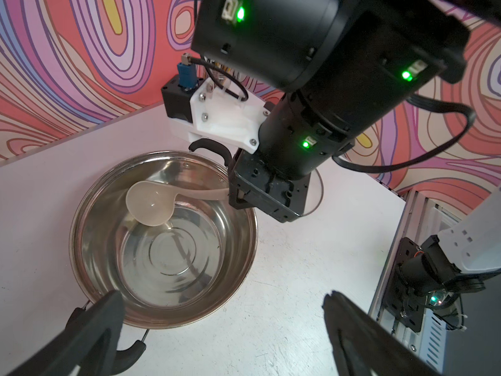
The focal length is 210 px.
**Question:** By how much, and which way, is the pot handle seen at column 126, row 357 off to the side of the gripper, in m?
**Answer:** 0.098 to the left

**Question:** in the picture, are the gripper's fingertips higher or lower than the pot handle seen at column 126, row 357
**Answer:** higher

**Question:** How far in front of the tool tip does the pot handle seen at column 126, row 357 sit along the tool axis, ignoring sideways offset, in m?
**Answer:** 0.053

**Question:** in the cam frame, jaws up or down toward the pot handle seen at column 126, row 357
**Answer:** down

